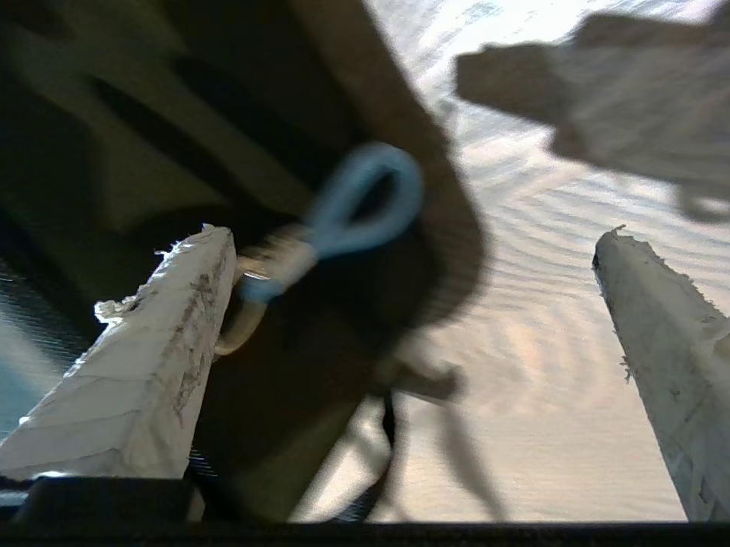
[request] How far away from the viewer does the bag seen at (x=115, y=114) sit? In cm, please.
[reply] 15 centimetres
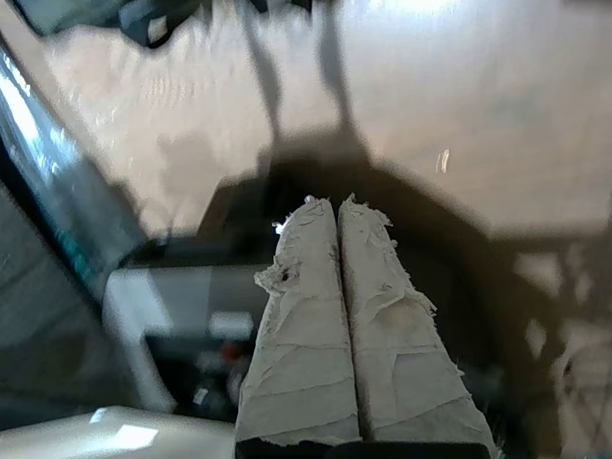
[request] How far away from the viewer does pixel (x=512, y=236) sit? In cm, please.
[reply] 63 centimetres
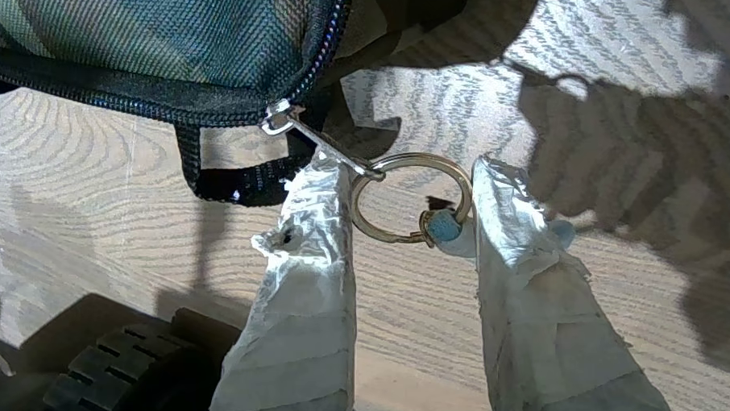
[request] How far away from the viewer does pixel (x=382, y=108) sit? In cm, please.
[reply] 30 centimetres
